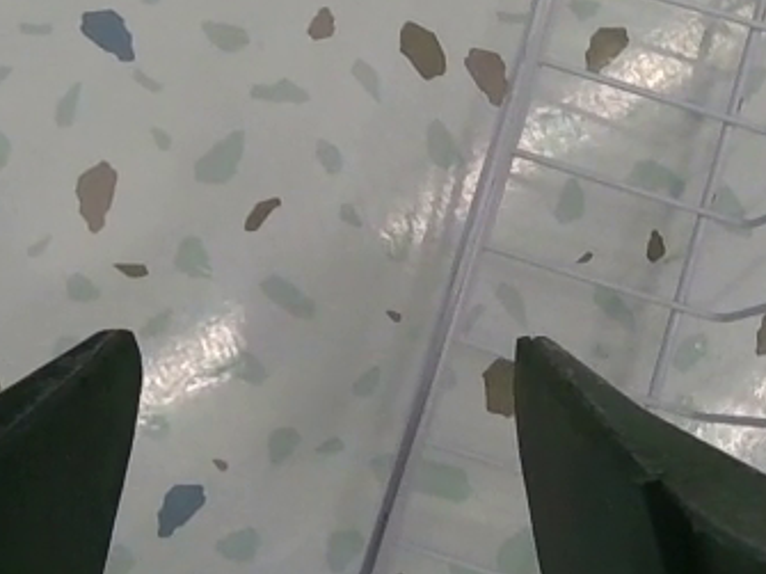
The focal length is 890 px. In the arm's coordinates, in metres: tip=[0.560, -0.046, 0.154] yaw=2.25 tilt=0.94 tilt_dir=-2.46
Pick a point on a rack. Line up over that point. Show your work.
Rack: at (687, 108)
Spot straight below the gripper: (346, 320)
Offset right in the image: about 0.113 m
Offset up in the image: about 0.070 m
Image right, in the arm's axes = (cos(yaw), sin(yaw)) = (cos(2.25), sin(2.25)) = (-0.628, 0.778)
Image up, in the arm's axes = (-sin(yaw), cos(yaw)) = (-0.778, -0.628)
Move = offset right * image right + offset up * image up = 0.113 * (-0.628, 0.778) + 0.070 * (-0.778, -0.628) = (-0.125, 0.044) m
New position = tip + move = (0.560, -0.046) + (-0.125, 0.044) = (0.435, -0.002) m
Length of the move = sqrt((-0.125)^2 + 0.044^2) = 0.133 m
Lined up before the move (within 0.02 m)? 0.133 >= 0.02, so no
